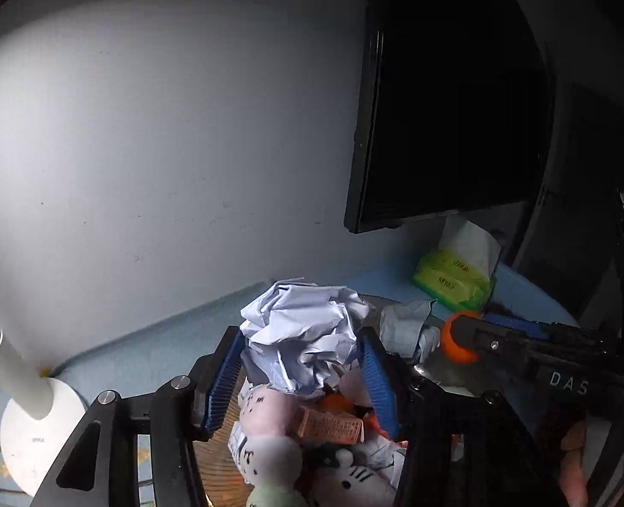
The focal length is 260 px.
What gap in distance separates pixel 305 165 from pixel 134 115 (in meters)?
0.192

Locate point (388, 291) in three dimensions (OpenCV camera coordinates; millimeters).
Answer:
(130, 63, 426)

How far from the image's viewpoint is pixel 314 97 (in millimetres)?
253

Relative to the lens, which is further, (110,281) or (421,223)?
(421,223)

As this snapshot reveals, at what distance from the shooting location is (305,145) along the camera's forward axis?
27.7 cm

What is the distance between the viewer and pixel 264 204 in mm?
285

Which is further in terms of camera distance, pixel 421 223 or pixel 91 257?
pixel 421 223

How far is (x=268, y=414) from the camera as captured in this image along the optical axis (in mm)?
137

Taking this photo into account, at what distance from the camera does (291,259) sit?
34.5cm

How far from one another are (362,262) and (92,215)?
1.293 feet

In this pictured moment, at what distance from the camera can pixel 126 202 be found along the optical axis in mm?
193

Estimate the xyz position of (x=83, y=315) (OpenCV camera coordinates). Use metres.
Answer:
(-0.250, 0.065, 0.200)

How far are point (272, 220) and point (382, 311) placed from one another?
161 mm

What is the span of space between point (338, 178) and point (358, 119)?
141 mm

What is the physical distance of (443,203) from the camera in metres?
0.289

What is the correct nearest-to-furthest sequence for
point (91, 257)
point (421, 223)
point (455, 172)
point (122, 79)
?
point (122, 79), point (91, 257), point (455, 172), point (421, 223)

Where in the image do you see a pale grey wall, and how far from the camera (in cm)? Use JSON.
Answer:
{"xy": [152, 150], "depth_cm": 18.8}

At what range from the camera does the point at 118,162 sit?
6.80 inches

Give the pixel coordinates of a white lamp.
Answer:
(32, 432)
